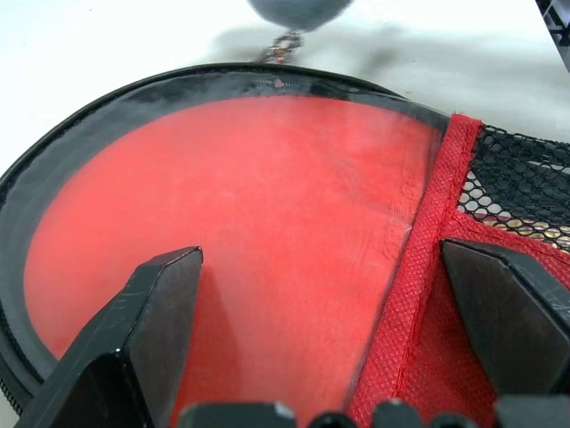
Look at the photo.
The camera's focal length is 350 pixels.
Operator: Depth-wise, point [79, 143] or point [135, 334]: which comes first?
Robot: Point [135, 334].
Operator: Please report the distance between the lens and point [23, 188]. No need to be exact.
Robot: Around 5 inches.
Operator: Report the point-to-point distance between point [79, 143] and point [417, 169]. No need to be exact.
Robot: Around 5 inches.
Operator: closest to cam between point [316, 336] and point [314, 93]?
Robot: Point [316, 336].
